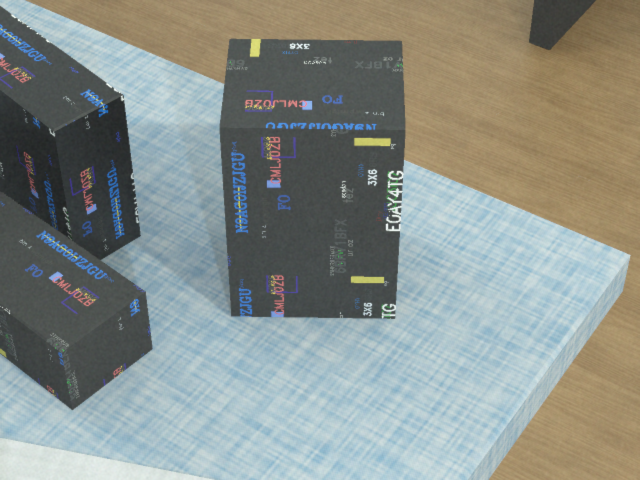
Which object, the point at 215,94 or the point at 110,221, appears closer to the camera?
the point at 110,221

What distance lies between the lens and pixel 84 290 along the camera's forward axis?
0.59 meters

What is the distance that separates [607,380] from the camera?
155.6cm

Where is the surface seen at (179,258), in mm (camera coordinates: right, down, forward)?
(-67, 9, 662)

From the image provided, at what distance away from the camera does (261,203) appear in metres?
0.58

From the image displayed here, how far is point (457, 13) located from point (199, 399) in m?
1.56

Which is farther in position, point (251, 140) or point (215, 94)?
point (215, 94)

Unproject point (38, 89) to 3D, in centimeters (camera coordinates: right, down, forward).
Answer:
(-12.5, -6.7, 61.4)

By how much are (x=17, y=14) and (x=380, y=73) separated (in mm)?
311

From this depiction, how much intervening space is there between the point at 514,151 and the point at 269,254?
1.28m

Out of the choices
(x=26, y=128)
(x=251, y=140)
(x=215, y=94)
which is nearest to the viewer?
(x=251, y=140)

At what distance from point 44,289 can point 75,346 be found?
0.114 feet

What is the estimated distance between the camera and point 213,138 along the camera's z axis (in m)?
0.73

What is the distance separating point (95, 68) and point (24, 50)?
13.7cm

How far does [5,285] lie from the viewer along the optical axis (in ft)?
1.95

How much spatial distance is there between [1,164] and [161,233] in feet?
0.27

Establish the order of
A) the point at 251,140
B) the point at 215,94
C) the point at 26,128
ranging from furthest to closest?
the point at 215,94, the point at 26,128, the point at 251,140

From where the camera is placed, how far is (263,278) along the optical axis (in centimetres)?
61.6

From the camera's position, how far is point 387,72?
0.58 meters

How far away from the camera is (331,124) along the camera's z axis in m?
0.56

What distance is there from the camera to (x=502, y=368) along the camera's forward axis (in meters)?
0.61

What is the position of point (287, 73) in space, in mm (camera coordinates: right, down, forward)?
(-14, -70, 582)
